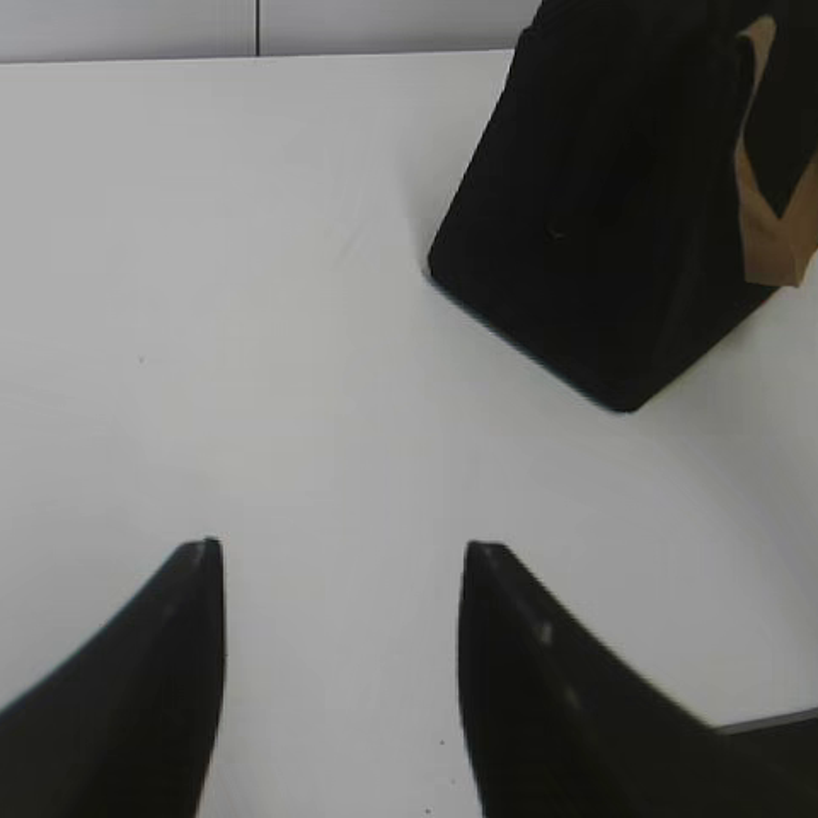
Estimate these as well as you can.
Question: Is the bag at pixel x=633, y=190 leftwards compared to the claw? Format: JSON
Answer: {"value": false}

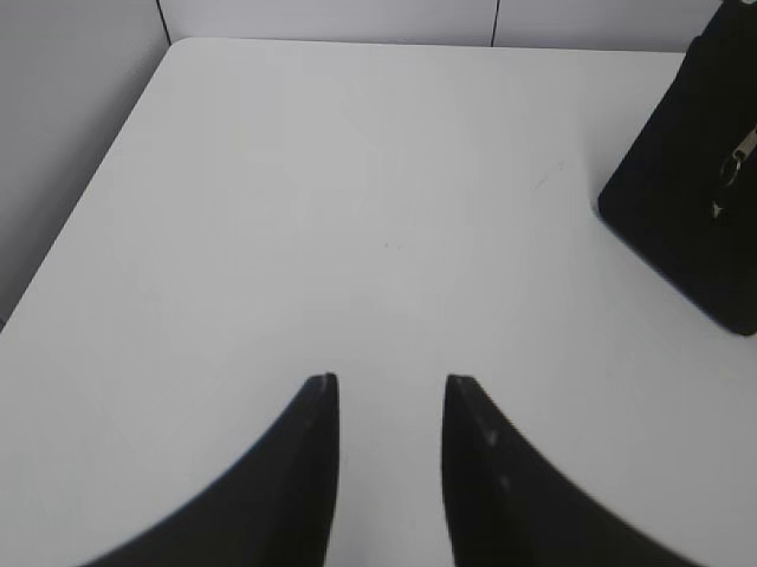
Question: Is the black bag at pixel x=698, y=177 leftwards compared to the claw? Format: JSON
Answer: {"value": false}

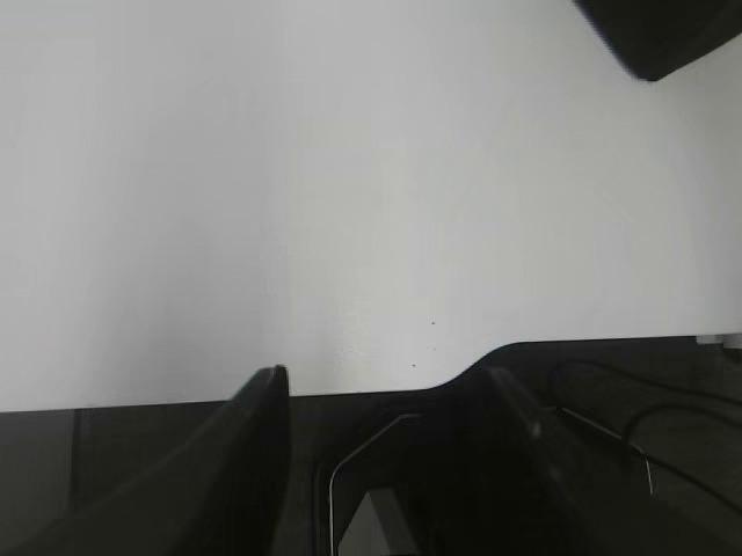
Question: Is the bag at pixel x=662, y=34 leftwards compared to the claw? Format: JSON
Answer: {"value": false}

